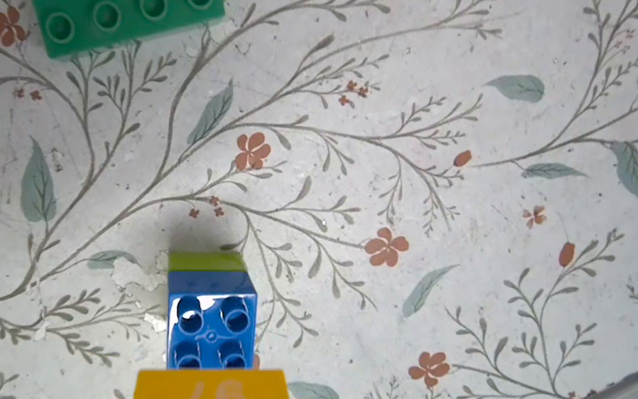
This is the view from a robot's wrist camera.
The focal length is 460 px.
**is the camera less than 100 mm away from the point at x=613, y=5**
no

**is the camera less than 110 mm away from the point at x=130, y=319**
no

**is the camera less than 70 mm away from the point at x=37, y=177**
no

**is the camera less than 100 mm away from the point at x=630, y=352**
no

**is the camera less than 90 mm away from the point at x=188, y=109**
no

